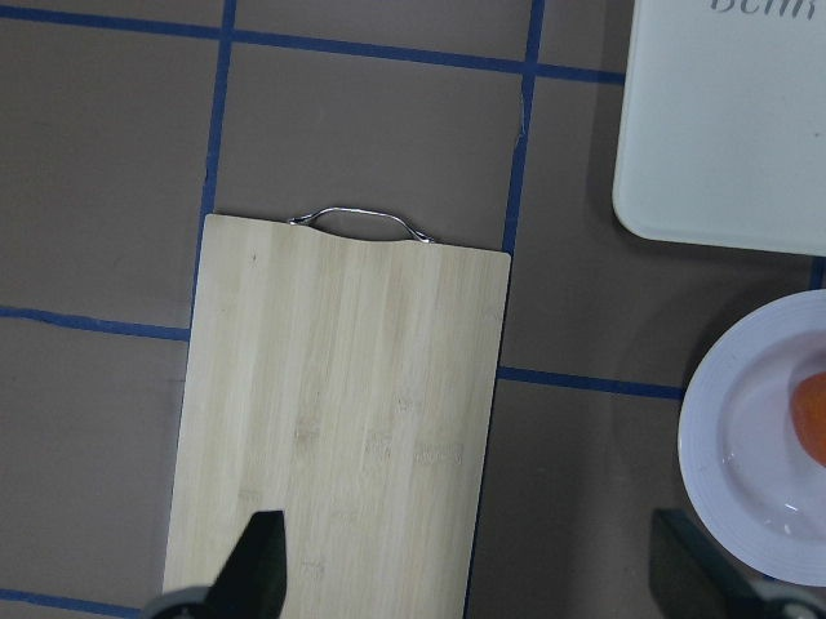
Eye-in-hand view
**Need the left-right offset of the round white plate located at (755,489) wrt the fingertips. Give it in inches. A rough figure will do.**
For the round white plate located at (755,489): 10 inches to the right.

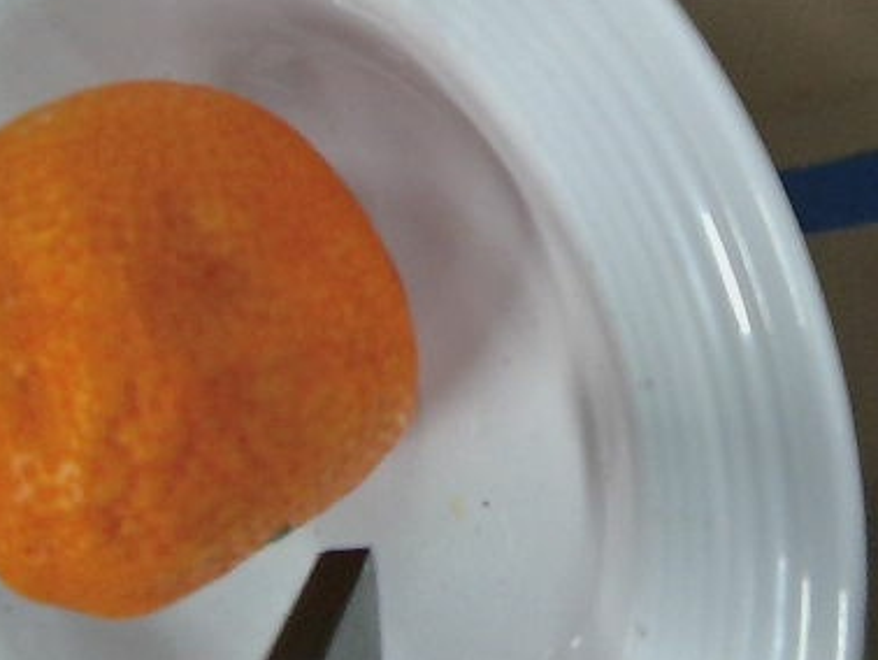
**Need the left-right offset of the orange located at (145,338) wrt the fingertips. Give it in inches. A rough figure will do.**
For the orange located at (145,338): 3 inches to the left.

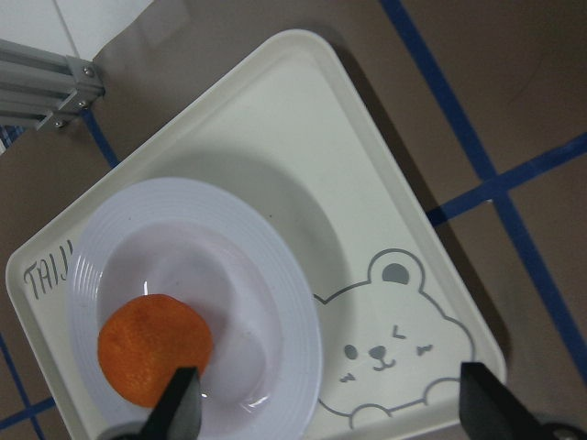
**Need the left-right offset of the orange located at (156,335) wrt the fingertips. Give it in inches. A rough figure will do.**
For the orange located at (156,335): 4 inches to the left.

